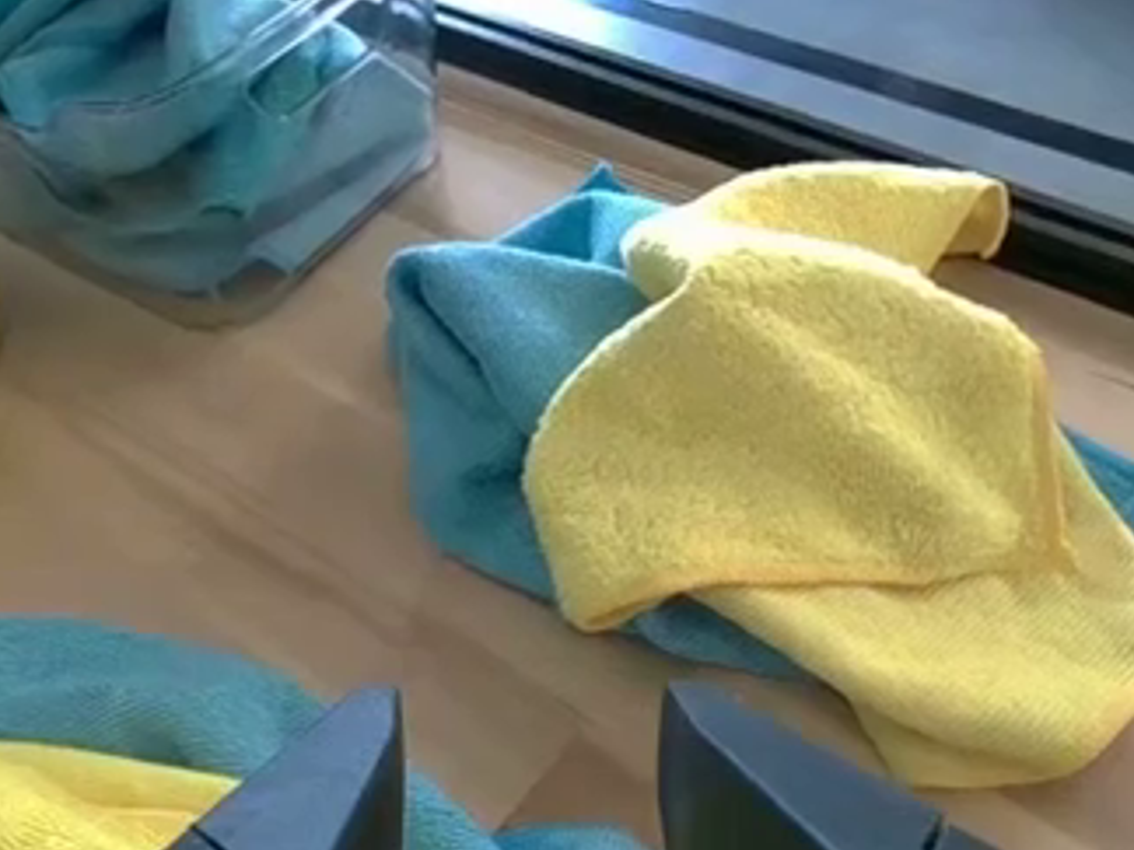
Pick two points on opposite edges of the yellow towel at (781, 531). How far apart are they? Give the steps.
Actual span ≈ 14.1 cm
Edges: (581, 624), (1048, 408)
Apparent span = √((1048 - 581)² + (624 - 408)²) = 515 px
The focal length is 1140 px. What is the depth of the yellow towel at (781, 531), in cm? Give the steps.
Distance = focal length × actual span / apparent span = 1140 × 14.1 / 515 = 31.2 cm
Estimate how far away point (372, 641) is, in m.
0.346
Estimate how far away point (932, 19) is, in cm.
196.9
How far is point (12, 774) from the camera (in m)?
0.275
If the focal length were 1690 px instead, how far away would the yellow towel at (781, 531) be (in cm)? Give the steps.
Distance = focal length × actual span / apparent span = 1690 × 14.1 / 515 = 46.3 cm
